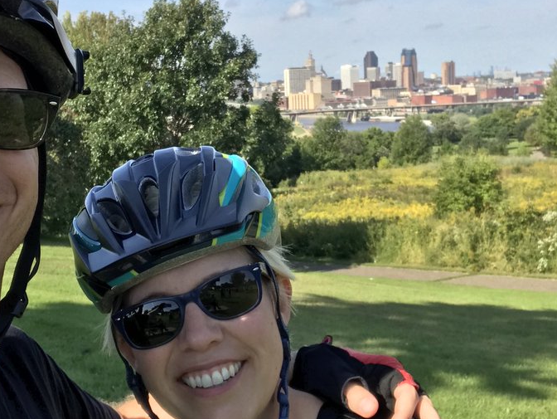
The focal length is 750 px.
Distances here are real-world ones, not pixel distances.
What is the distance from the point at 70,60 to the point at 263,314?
913 mm

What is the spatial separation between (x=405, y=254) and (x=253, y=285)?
20116mm

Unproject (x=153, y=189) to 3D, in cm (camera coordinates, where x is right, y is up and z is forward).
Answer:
(-38, 6, 228)

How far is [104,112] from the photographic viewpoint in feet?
69.9

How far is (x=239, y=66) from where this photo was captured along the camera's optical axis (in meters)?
21.0

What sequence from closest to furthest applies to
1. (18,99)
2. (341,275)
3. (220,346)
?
1. (18,99)
2. (220,346)
3. (341,275)

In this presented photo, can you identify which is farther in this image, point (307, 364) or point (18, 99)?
point (307, 364)

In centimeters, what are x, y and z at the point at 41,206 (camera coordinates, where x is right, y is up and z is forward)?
(-71, 1, 222)

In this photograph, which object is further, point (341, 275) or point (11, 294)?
point (341, 275)

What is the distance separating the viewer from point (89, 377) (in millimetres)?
7046

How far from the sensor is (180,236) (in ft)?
7.05

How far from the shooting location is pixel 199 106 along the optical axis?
67.3 ft

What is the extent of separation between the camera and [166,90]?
2025 centimetres

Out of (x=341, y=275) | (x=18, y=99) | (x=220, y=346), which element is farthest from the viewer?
(x=341, y=275)

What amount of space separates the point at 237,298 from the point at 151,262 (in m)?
0.27

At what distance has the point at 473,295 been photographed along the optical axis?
52.6ft

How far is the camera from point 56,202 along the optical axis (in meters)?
23.7

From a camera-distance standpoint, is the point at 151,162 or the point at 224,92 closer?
the point at 151,162

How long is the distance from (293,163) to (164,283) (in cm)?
5421

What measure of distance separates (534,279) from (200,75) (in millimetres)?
10207

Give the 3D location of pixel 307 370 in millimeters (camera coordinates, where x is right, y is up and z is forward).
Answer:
(91, -508, 2435)

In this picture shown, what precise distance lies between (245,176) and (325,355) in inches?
25.3

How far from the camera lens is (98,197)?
2.31 meters
